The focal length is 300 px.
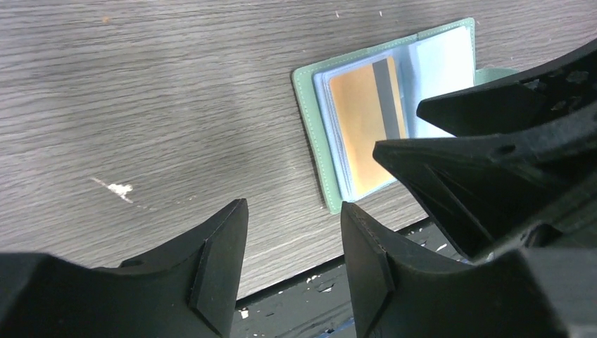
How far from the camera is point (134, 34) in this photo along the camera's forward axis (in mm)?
150

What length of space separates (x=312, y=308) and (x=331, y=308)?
0.066ft

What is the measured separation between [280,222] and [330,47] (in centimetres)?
12.2

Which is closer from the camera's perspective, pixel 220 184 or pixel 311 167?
pixel 220 184

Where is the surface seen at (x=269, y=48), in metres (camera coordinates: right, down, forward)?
(-0.017, -0.072, 0.180)

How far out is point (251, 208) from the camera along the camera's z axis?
7.89 inches

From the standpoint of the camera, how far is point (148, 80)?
0.518 ft

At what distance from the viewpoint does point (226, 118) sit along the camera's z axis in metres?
0.179

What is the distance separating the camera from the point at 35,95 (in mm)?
140

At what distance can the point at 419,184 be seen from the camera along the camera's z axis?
6.59 inches

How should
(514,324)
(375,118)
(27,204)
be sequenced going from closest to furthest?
(514,324) → (27,204) → (375,118)

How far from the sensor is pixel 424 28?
22.5 cm

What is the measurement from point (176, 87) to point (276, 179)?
82mm

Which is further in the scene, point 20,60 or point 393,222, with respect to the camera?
point 393,222

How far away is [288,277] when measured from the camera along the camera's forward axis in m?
0.227

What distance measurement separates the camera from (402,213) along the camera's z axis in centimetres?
26.1

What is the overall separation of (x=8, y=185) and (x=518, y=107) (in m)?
0.261

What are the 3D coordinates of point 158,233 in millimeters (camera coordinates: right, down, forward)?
(-83, 38, 178)

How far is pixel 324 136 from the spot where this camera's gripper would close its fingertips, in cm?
7.2

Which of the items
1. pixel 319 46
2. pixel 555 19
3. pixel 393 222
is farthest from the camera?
pixel 555 19

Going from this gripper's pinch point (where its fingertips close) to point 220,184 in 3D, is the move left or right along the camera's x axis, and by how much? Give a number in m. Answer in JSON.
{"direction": "left", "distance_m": 0.045}

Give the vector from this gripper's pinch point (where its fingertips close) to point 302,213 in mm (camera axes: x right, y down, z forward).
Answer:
(6, 13, 69)

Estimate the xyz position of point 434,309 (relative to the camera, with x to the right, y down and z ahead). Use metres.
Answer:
(0.024, 0.024, 0.053)

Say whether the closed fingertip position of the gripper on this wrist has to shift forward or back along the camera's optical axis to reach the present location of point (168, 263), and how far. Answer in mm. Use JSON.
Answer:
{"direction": "back", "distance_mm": 76}

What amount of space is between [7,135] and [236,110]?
0.355 ft

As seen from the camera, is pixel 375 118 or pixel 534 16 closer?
pixel 375 118
